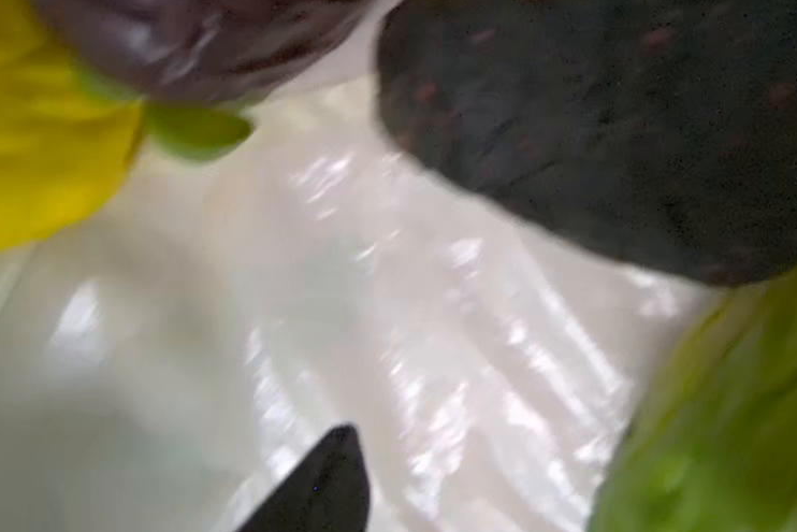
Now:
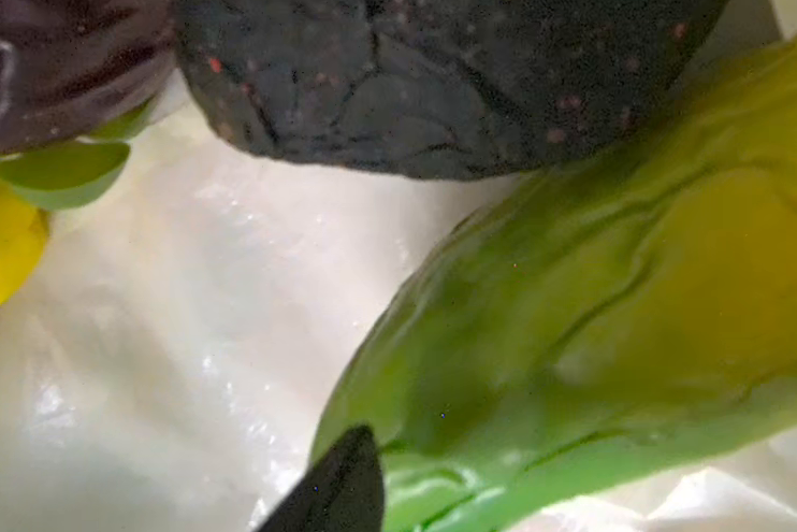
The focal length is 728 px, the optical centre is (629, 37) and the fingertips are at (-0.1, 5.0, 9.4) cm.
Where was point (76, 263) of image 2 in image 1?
[147, 204]
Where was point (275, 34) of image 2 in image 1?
[497, 91]
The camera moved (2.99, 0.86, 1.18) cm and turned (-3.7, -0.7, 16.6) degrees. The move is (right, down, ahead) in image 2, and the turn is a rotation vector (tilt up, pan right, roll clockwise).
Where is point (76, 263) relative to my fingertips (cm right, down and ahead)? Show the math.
In image 1: (147, 204)
Lens distortion: small
With the camera's turn undone = (147, 204) rotated by (3.7, 0.7, -16.6) degrees = (227, 280)
Disparity in x = 227 - 76 = 151 px
Pixels from centre = 227 - 629 = -402 px
Depth = (focal length * move right - pixels from centre * move ahead) / disparity = (728 * 2.99 - (-402) * 1.18) / 151 = (2176.72 - (-474.36)) / 151 = 2651.08 / 151 = 17.6 cm
Right of the camera ≈ -13.5 cm
Down from the camera ≈ 5.1 cm
Offset = (right, down, depth) - fingertips = (-13.5, 5.1, 17.6) - (-0.1, 5.0, 9.4) = (-13.4, 0.1, 8.2) cm
Between the fingers? no
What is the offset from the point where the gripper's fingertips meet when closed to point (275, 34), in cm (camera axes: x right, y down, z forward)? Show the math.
In image 1: (497, 91)
Lens distortion: small
With the camera's turn undone = (497, 91) rotated by (3.7, 0.7, -16.6) degrees = (521, 78)
Disparity in x = 521 - 275 = 246 px
Pixels from centre = 521 - 629 = -108 px
Depth = (focal length * move right - pixels from centre * move ahead) / disparity = (728 * 2.99 - (-108) * 1.18) / 246 = (2176.72 - (-127.44)) / 246 = 2304.16 / 246 = 9.4 cm
Right of the camera = (x - centre x) * depth / focal length = (275 - 629) * 9.4 / 728 = -4.6 cm
Down from the camera = (y - centre y) * depth / focal length = (34 - 37) * 9.4 / 728 = 0.0 cm
Offset = (right, down, depth) - fingertips = (-4.6, 0.0, 9.4) - (-0.1, 5.0, 9.4) = (-4.5, -5.0, 0.0) cm
Between the fingers? no
